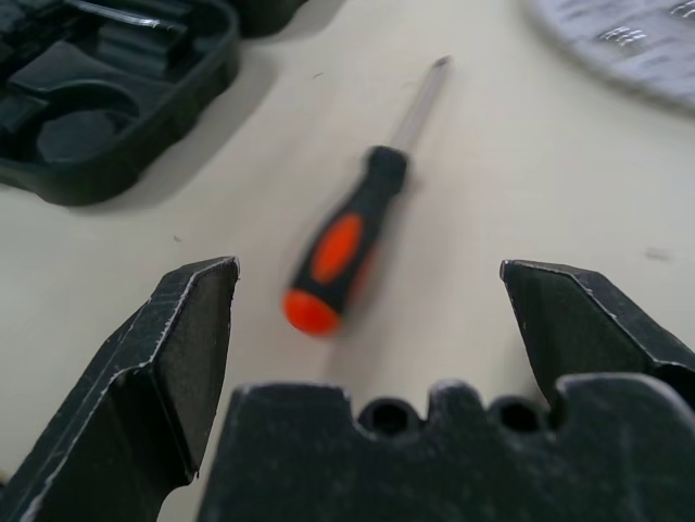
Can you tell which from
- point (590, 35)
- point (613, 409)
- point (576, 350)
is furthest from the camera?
point (590, 35)

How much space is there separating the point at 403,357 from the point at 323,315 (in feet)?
0.098

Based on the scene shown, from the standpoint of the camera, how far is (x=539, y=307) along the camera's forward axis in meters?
0.088

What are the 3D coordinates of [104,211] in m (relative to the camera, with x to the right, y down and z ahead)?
(-0.095, -0.019, 0.170)

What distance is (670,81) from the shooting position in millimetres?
217

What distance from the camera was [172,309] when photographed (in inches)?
2.68

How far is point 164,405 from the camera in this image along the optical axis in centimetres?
6.0

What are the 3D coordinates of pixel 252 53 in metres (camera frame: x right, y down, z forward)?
(-0.048, -0.109, 0.227)

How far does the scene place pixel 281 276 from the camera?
0.506 ft

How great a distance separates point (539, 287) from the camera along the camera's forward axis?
3.47 inches

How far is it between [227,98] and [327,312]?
12.5 centimetres

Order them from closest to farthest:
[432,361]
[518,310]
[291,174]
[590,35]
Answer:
[518,310], [432,361], [291,174], [590,35]

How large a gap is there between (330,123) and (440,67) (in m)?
0.074

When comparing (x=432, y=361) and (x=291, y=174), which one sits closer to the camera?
(x=432, y=361)

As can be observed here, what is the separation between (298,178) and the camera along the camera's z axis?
180mm

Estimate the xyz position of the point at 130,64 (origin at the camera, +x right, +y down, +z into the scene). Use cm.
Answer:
(-10.5, -9.6, 21.1)

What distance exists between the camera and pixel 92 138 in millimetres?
176

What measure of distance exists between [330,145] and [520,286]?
0.120 metres

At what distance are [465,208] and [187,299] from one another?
0.131 metres

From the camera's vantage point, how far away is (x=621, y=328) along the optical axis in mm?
64

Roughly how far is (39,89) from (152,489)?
0.652 ft

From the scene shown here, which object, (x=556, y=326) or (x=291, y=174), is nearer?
(x=556, y=326)

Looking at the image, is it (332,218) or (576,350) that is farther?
(332,218)
